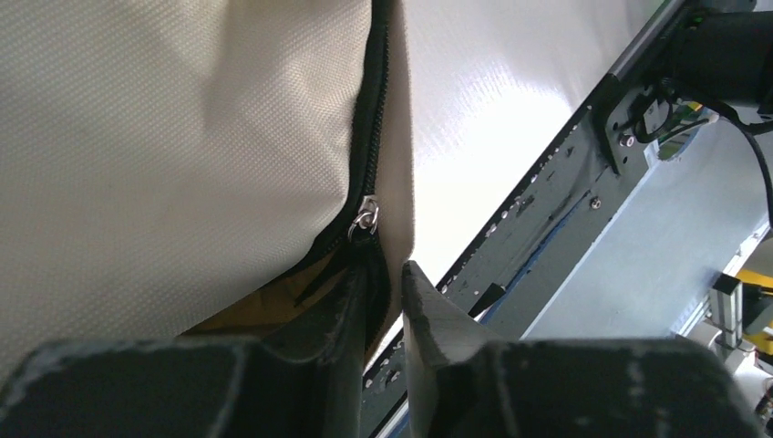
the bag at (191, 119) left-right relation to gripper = Left
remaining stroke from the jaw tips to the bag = 0.017m
